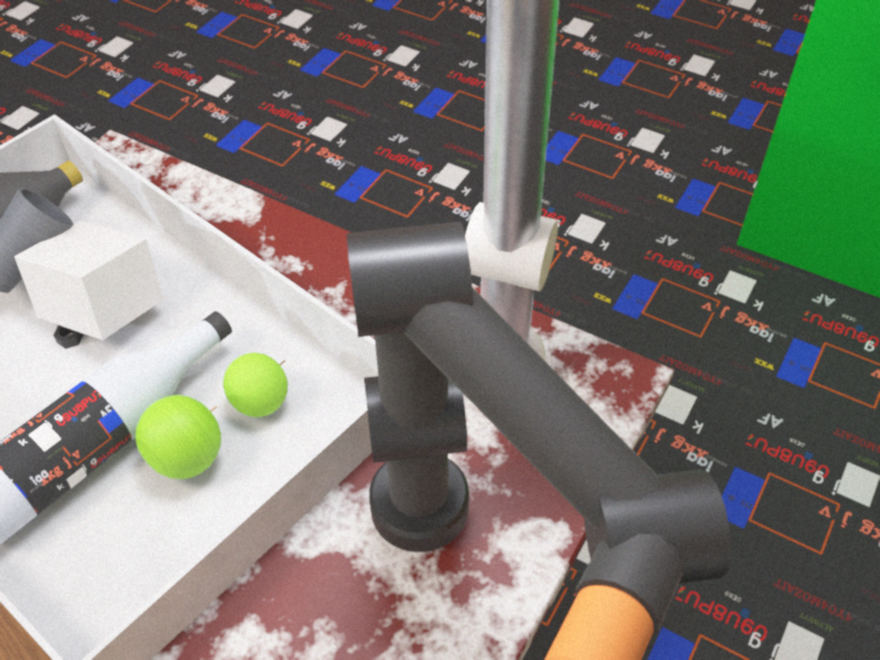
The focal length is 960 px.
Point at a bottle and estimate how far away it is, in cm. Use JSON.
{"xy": [92, 423], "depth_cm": 90.9}
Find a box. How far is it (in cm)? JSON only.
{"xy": [91, 279], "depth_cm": 97.4}
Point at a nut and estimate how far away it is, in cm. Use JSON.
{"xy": [67, 340], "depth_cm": 104.3}
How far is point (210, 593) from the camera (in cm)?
85.9
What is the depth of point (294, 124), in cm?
225.2
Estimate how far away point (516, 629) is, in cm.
85.2
